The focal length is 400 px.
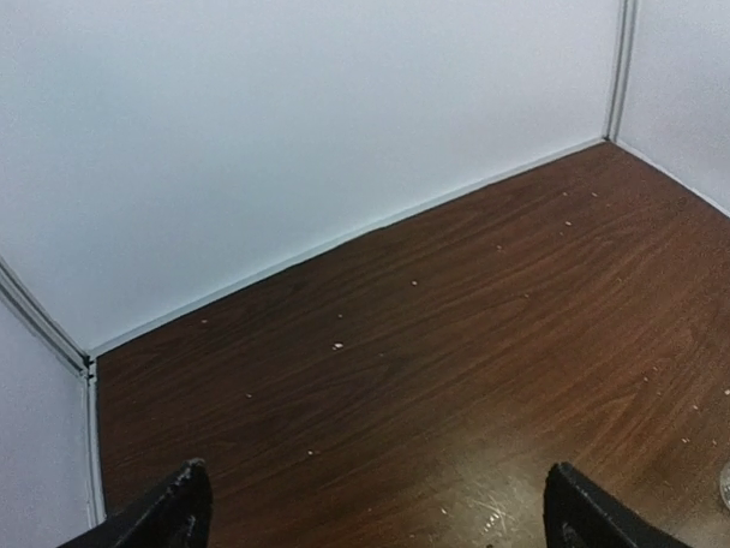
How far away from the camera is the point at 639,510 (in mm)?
288

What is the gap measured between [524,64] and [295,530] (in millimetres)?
758

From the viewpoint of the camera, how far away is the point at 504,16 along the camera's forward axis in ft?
1.753

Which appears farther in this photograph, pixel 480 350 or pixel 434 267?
pixel 434 267

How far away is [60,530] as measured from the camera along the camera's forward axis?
1.013 feet

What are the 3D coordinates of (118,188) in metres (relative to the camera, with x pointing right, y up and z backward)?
(-0.323, 0.113, -0.454)

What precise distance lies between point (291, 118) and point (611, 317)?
1.636 feet

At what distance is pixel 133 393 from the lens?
485mm

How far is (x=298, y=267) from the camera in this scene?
61.5cm

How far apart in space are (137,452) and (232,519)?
165 mm

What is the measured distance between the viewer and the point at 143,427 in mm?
446

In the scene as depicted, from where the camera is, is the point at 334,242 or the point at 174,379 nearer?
the point at 174,379

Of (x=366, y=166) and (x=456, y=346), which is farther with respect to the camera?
(x=366, y=166)

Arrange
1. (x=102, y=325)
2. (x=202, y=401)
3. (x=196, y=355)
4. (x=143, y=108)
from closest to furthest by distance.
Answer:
1. (x=143, y=108)
2. (x=202, y=401)
3. (x=196, y=355)
4. (x=102, y=325)

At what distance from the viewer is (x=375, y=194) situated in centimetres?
64.3

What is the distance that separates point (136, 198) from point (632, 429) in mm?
663

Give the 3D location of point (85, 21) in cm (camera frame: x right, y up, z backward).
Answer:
(-31.5, 28.6, -32.0)

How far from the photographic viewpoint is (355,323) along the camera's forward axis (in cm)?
51.9

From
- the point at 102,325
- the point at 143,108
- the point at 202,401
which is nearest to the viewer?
the point at 143,108

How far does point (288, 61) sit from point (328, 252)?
0.292 metres

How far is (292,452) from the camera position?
0.404 m

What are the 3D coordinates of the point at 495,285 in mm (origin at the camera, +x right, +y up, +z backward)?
(176, -15, -528)

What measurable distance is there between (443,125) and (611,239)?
12.87 inches
